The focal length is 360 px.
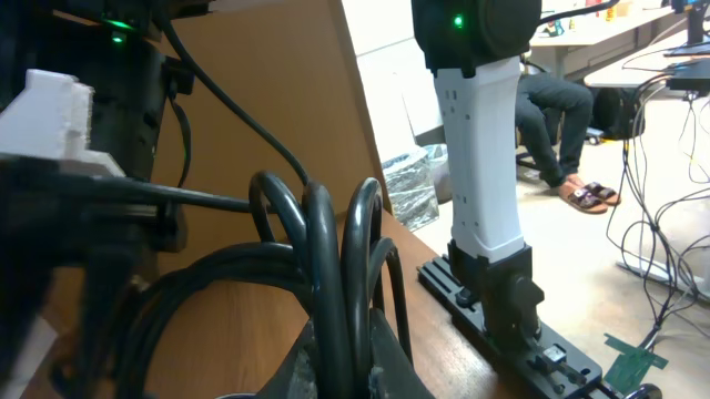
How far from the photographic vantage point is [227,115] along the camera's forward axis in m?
0.776

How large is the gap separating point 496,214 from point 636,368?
1.307 metres

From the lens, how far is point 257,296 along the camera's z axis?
2.388 ft

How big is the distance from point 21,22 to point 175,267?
75.6cm

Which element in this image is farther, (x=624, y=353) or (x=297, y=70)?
(x=624, y=353)

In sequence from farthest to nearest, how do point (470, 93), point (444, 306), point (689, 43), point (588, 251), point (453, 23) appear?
point (588, 251)
point (689, 43)
point (444, 306)
point (470, 93)
point (453, 23)

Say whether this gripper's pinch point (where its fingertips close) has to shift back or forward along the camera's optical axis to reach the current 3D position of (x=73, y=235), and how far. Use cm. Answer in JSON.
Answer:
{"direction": "forward", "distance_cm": 6.3}

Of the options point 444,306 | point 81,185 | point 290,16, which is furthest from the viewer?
point 290,16

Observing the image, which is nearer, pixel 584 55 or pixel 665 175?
pixel 665 175

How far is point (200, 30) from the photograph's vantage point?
2.313 feet

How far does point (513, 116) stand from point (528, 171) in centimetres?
248.5

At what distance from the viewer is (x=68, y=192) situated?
132mm

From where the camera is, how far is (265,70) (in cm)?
76.8

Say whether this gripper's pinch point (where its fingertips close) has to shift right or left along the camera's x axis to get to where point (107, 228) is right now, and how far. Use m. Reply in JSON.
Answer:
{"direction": "left", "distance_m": 0.115}

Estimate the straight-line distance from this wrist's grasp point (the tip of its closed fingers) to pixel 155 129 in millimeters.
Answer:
196

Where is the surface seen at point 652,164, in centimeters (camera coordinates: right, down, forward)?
(170.1, -20.4, 203.9)

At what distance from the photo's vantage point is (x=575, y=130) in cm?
210.9

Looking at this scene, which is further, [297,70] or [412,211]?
[412,211]

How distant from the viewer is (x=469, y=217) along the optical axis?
14.60 inches

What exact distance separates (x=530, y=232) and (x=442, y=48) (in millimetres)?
1935

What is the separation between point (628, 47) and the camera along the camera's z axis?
2609mm

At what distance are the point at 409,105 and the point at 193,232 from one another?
1.945 meters

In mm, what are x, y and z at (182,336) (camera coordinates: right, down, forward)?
(-331, 261, 684)

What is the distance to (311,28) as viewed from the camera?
2.538 ft

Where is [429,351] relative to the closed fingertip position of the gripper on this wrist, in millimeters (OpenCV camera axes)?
(104, 177, 403)

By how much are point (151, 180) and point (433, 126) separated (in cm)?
211.6

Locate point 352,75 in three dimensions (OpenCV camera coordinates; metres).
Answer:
(-0.008, -0.289, 0.837)
